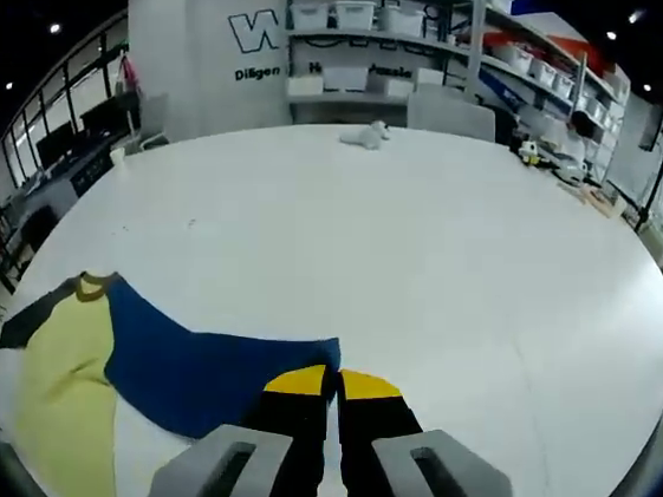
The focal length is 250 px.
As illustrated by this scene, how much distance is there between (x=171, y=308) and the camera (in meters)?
0.282

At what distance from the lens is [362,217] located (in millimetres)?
423

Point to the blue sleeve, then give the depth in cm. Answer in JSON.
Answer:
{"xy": [201, 372], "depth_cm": 20.7}

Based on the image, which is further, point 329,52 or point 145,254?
point 329,52

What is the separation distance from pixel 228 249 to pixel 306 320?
17.6 cm

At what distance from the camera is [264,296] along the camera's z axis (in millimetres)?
303

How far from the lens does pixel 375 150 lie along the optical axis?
2.168 feet

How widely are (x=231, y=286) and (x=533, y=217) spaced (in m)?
0.645

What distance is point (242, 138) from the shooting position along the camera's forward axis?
767mm

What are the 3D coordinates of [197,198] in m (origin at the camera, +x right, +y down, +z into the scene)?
(-0.290, -0.110, 0.482)

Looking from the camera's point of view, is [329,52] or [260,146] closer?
[260,146]

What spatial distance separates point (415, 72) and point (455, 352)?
7.121ft

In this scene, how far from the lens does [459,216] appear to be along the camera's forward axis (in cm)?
43.5

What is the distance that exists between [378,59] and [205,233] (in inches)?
94.73

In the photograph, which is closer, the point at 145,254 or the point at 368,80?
the point at 145,254

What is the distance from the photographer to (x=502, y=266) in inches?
13.39

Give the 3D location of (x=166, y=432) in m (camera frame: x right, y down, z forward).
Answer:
(-0.174, 0.193, 0.164)

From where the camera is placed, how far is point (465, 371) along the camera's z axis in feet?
0.740
